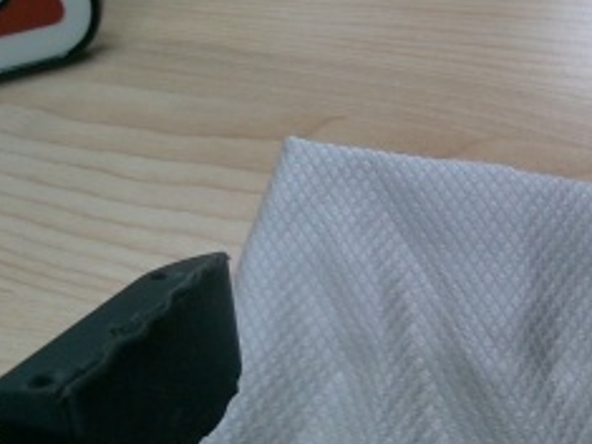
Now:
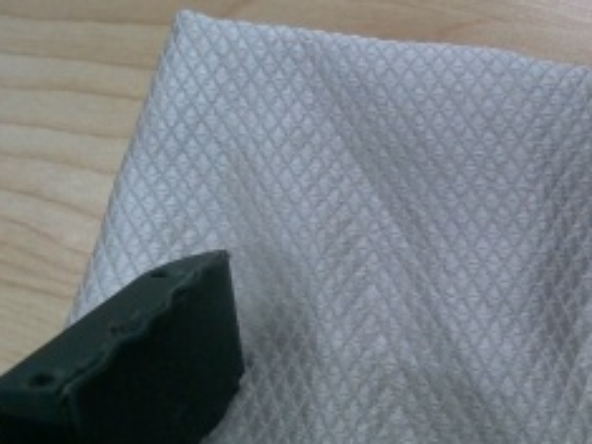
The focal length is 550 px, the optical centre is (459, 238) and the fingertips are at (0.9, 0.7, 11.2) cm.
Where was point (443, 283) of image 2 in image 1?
[461, 322]
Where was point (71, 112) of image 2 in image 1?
[205, 201]
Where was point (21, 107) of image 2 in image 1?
[170, 197]
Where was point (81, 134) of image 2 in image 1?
[212, 217]
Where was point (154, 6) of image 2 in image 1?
[259, 125]
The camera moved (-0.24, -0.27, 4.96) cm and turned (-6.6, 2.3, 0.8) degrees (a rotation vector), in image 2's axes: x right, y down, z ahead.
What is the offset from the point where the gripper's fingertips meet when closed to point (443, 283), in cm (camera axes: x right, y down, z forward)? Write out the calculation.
In image 1: (461, 322)
Lens distortion: small
Without the rotation = (461, 322) rotated by (6.6, -2.3, -0.8) degrees = (440, 258)
Shift in y = 258 − 283 = -25 px
Pixels from centre = 258 − 238 = 20 px
Depth = (focal length × move down − pixels from centre × move ahead) ÷ shift = (550 × (-0.27) − 20 × 4.96) ÷ (-25) = (-148.5 − 99.2) ÷ (-25) = -247.7 ÷ (-25) = 9.9 cm
Right of the camera = (x − centre x) × depth ÷ focal length = (443 − 459) × 9.9 ÷ 550 = -0.3 cm
Down from the camera = (y − centre y) × depth ÷ focal length = (283 − 238) × 9.9 ÷ 550 = 0.8 cm
From the fingertips = (right, down, depth) − fingertips = (-0.3, 0.8, 9.9) − (0.9, 0.7, 11.2) = (-1.2, 0.1, -1.3) cm
Between the fingers? yes
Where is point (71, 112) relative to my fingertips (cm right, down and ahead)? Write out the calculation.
In image 1: (205, 201)
Lens distortion: small
Without the rotation = (205, 201) rotated by (6.6, -2.3, -0.8) degrees = (173, 139)
Shift in x = 173 − 71 = 102 px
Pixels from centre = 173 − 459 = -286 px
Depth = (focal length × move right − pixels from centre × move ahead) ÷ shift = (550 × (-0.24) − (-286) × 4.96) ÷ 102 = (-132 − (-1418.56)) ÷ 102 = 1286.56 ÷ 102 = 12.6 cm
Right of the camera = (x − centre x) × depth ÷ focal length = (71 − 459) × 12.6 ÷ 550 = -8.9 cm
Down from the camera = (y − centre y) × depth ÷ focal length = (112 − 238) × 12.6 ÷ 550 = -2.9 cm
From the fingertips = (right, down, depth) − fingertips = (-8.9, -2.9, 12.6) − (0.9, 0.7, 11.2) = (-9.8, -3.6, 1.4) cm
Between the fingers? no
